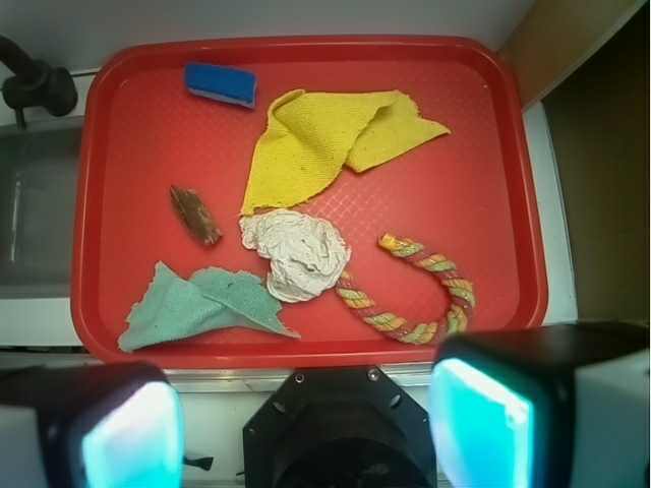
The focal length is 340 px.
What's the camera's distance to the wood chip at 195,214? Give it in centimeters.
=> Looks like 28.2 cm.
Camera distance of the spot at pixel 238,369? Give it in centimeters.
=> It's roughly 27.7 cm from the lens.
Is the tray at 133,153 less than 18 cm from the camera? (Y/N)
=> N
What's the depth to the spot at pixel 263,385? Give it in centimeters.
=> The spot at pixel 263,385 sits about 27.9 cm away.
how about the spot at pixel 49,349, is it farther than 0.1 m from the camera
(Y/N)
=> Y
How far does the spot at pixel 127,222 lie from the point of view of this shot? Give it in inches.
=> Somewhere near 11.6 in.
